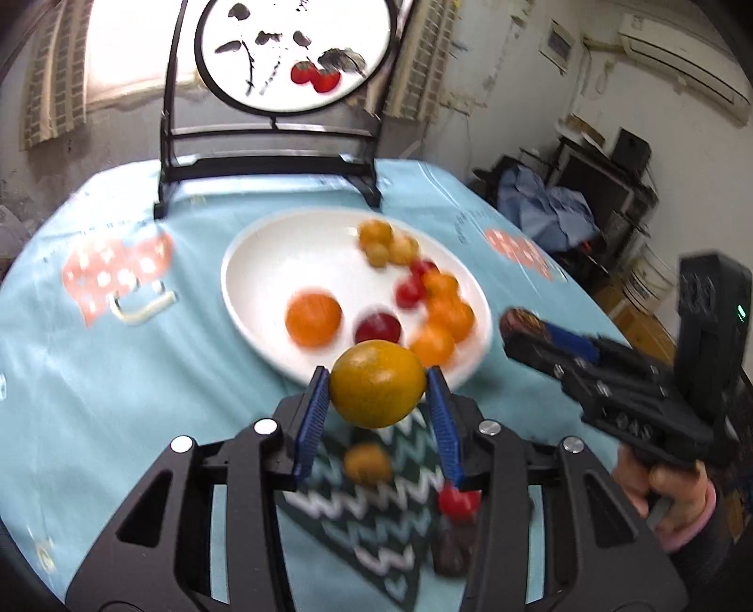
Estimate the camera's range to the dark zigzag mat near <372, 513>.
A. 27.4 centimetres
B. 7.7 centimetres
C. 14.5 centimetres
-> C
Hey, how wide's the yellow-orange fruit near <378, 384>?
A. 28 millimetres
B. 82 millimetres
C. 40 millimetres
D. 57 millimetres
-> C
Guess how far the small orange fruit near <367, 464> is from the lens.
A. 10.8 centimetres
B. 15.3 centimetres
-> B
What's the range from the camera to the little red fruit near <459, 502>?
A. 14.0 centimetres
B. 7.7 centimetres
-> A
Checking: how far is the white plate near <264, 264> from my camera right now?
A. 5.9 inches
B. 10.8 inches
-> B
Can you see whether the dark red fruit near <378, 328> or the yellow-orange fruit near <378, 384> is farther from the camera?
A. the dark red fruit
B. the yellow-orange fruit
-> A
